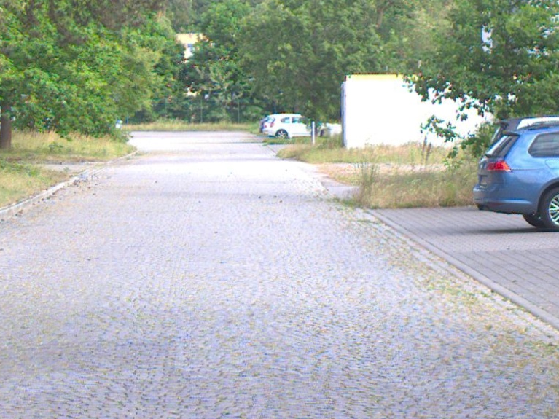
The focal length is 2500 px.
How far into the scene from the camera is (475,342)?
18.2m

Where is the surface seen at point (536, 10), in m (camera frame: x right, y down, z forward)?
(4.66, -3.60, 45.89)

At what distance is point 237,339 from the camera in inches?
684

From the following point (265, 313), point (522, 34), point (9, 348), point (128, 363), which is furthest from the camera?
point (522, 34)

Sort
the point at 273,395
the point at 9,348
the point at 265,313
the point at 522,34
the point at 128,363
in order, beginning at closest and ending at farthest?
the point at 273,395, the point at 128,363, the point at 9,348, the point at 265,313, the point at 522,34

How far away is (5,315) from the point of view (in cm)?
1969

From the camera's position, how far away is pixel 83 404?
13236 millimetres

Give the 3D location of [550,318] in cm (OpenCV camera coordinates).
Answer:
(226, 91, 2106)

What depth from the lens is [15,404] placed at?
1332cm

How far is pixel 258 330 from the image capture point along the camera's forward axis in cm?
1834

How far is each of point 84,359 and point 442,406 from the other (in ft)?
10.2

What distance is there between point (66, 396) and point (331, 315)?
6202mm

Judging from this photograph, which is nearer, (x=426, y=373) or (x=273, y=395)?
(x=273, y=395)

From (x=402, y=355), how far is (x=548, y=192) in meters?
17.8

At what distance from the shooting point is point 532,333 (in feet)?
62.9

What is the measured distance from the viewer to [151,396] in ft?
44.9

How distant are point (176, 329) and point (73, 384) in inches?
153

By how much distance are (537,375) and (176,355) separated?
229cm

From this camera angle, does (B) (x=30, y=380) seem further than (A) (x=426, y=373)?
No

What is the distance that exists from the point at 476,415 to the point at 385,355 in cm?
349

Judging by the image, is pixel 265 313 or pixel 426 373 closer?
pixel 426 373

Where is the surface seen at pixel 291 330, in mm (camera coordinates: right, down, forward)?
(89, 882, 18358)

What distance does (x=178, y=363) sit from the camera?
51.1ft
